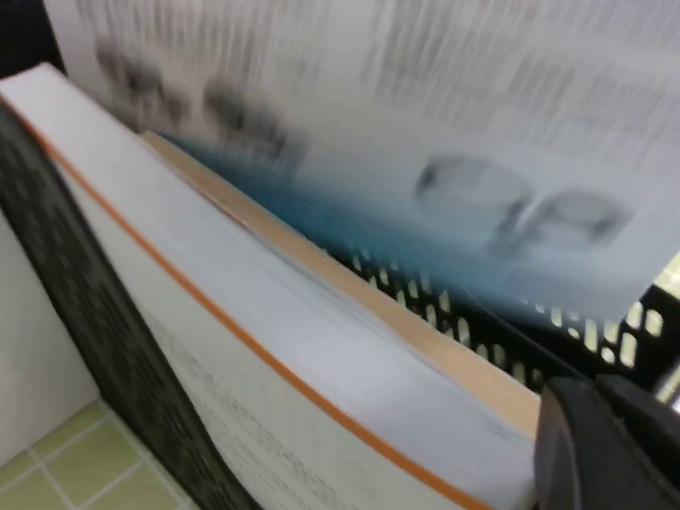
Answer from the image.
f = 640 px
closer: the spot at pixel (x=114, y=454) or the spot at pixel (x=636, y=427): The spot at pixel (x=636, y=427).
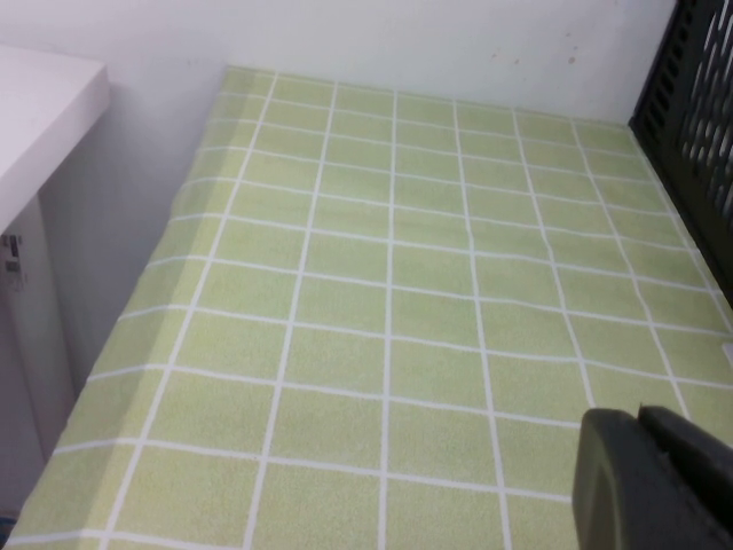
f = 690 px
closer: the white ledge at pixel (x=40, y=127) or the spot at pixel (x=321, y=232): The spot at pixel (x=321, y=232).
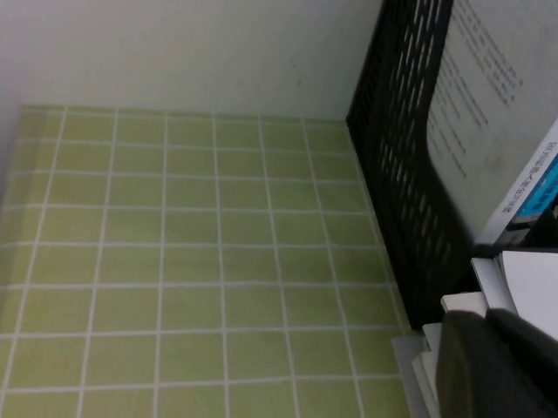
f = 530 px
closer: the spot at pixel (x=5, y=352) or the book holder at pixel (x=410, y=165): The spot at pixel (x=5, y=352).
